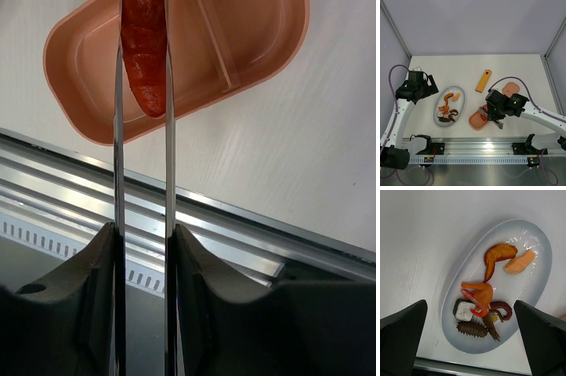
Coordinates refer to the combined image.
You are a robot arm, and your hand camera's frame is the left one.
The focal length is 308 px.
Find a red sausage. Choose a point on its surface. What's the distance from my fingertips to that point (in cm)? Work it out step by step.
Where the fingertips would meet: pixel (145, 231), depth ~ 14.9 cm
Red sausage: pixel (144, 55), depth ~ 17.7 cm
Forward = object depth - fingertip depth = 17.7 - 14.9 = 2.8 cm
Right of the fingertips ~ -0.1 cm
Down from the fingertips ~ -9.8 cm
Distance = sqrt(forward**2 + right**2 + down**2) = sqrt(2.8**2 + (-0.1)**2 + (-9.8)**2) = 10.2 cm
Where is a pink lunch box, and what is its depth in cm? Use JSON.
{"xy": [209, 71], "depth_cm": 24.8}
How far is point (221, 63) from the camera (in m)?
0.218
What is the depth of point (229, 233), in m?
0.321
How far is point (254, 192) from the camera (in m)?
0.293
